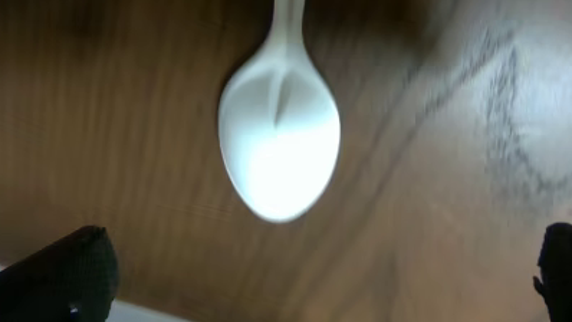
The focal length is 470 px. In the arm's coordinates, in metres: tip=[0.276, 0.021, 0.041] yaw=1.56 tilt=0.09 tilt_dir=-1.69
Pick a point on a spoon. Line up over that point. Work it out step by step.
Spoon: pixel (276, 108)
Going straight down, the gripper lands at: (336, 132)
Error right in the image ≈ -0.018 m
Error up in the image ≈ 0.008 m
Image right, in the arm's axes = (cos(yaw), sin(yaw)) = (cos(1.56), sin(1.56)) = (0.011, 1.000)
Image up, in the arm's axes = (-sin(yaw), cos(yaw)) = (-1.000, 0.011)
Move = error right · image right + error up · image up = -0.018 · (0.011, 1.000) + 0.008 · (-1.000, 0.011) = (-0.008, -0.018) m
New position = tip + move = (0.276, 0.021) + (-0.008, -0.018) = (0.268, 0.003) m
Distance to move = √((-0.008)² + (-0.018)²) = 0.01970 m
Lined up to begin with (within 0.02 m)? 0.01970 < 0.02, so yes
